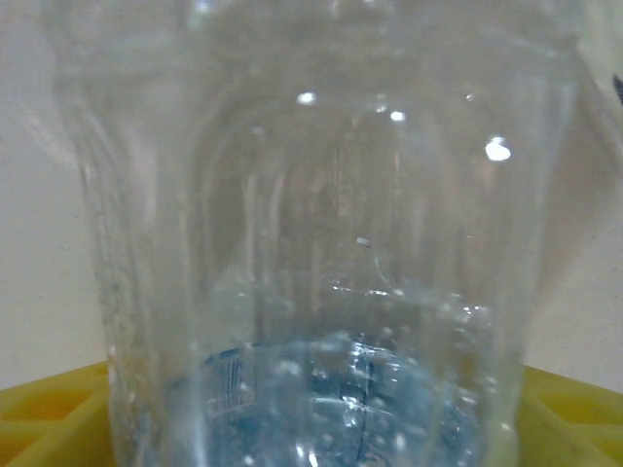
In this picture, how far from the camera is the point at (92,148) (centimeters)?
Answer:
8.3 centimeters.
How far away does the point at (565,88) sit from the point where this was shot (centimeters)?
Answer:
8.4 centimeters.
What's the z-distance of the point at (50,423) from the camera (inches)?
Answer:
2.4 inches.
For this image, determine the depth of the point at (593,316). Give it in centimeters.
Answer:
10.2 centimeters.
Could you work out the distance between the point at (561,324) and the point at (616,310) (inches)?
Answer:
0.6 inches.
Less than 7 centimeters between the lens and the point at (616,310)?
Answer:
Nope.
